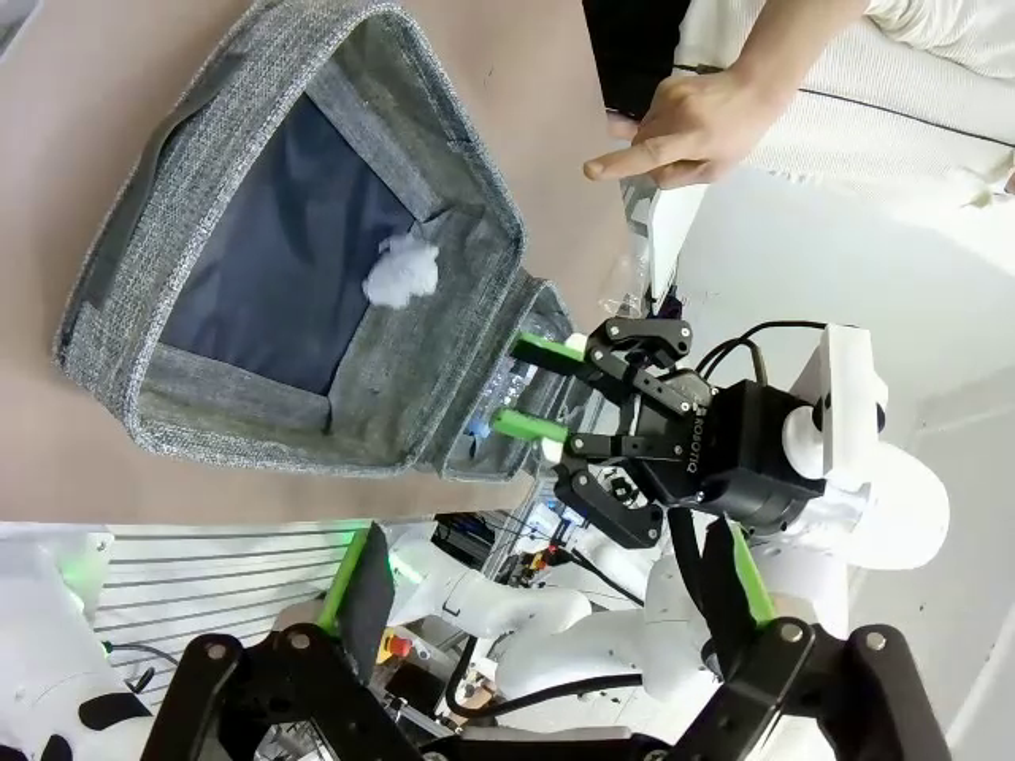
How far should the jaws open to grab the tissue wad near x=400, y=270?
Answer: roughly 5.3 cm
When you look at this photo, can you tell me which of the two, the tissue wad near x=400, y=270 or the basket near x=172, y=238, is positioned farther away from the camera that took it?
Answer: the tissue wad
